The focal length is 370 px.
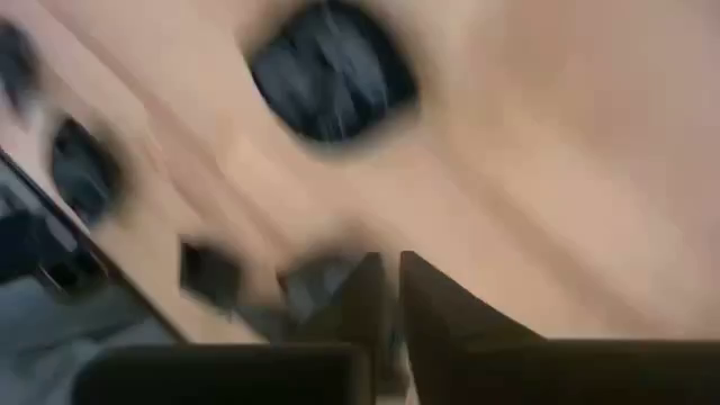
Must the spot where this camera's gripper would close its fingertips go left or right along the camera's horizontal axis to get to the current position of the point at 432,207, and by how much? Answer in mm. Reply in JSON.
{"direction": "right", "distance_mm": 36}

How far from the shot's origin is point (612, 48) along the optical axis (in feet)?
0.548

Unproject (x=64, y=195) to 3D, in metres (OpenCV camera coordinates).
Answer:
(-0.272, -0.010, 0.337)

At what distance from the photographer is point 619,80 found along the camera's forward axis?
0.558 ft

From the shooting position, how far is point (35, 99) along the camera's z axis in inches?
13.63

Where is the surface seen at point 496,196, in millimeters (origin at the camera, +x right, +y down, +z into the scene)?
(80, -5, 211)

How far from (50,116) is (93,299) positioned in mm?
187

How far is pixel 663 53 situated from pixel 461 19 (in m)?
0.091

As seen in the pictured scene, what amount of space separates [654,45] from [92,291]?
1.573ft

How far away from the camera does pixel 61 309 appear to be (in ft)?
1.221

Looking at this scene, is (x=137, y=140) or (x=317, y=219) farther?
(x=137, y=140)

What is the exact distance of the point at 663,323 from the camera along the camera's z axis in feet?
0.651

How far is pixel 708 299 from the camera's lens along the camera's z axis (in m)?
0.186

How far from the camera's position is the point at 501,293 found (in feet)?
0.755

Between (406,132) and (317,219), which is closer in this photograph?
(406,132)

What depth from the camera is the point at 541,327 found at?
22.7 centimetres

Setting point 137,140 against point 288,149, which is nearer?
point 288,149

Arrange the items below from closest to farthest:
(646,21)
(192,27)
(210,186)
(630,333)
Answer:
1. (646,21)
2. (630,333)
3. (192,27)
4. (210,186)

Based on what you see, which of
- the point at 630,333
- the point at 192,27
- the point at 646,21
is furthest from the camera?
the point at 192,27

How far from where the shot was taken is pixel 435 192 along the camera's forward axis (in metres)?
0.225

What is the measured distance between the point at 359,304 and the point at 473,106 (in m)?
0.160

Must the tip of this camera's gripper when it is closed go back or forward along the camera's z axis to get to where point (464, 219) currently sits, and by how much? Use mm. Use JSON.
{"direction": "forward", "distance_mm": 114}

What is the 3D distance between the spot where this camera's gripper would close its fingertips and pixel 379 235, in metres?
0.142

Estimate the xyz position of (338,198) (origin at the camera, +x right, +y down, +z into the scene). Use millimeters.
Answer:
(-13, -5, 253)

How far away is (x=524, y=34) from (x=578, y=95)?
40mm

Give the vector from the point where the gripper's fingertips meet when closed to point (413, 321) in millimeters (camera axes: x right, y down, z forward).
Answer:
(3, 10, -19)

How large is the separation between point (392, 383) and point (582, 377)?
0.271m
